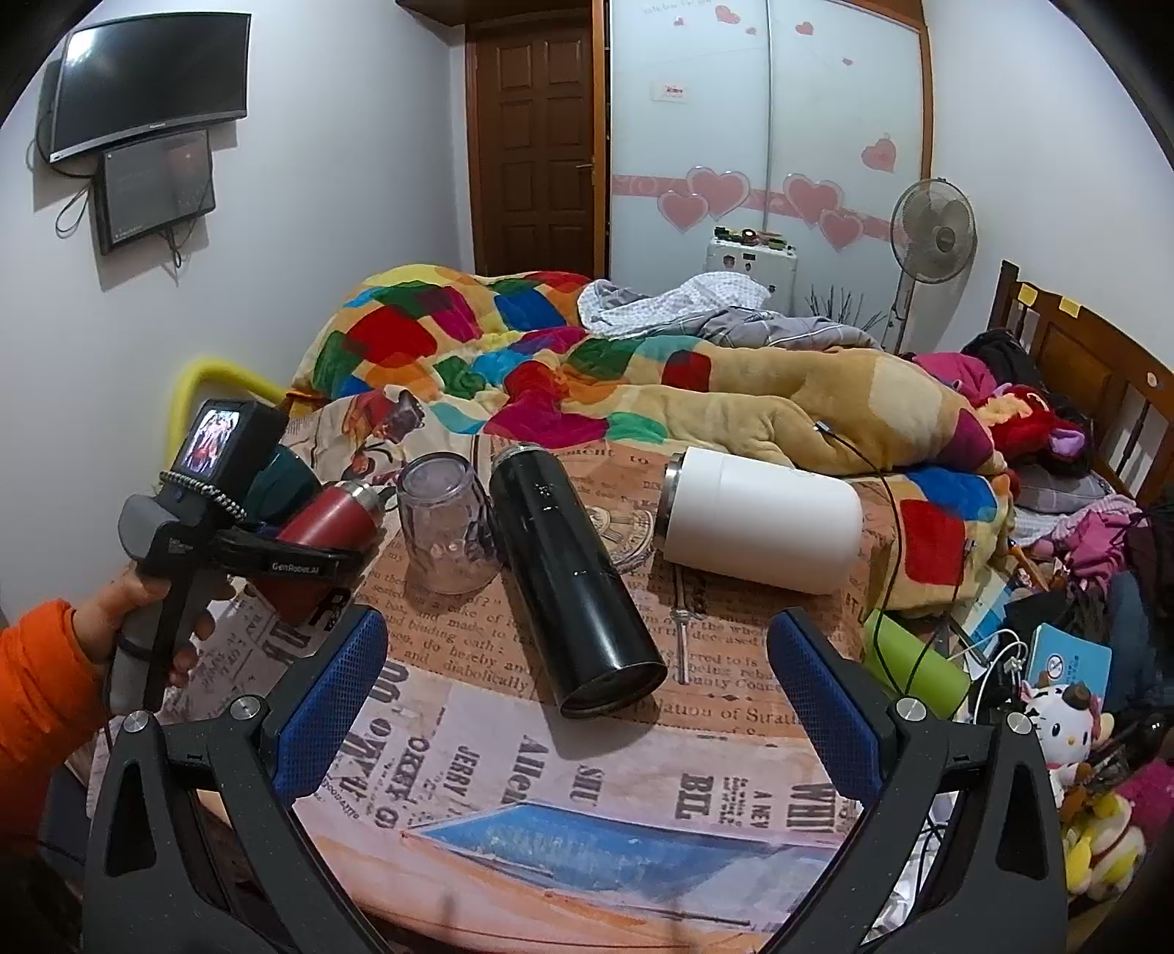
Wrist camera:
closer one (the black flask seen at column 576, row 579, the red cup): The black flask
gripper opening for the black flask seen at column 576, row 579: 5.7 cm
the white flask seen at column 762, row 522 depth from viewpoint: 26.6 cm
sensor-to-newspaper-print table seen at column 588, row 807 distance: 20.2 cm
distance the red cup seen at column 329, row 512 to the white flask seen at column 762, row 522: 31.0 cm
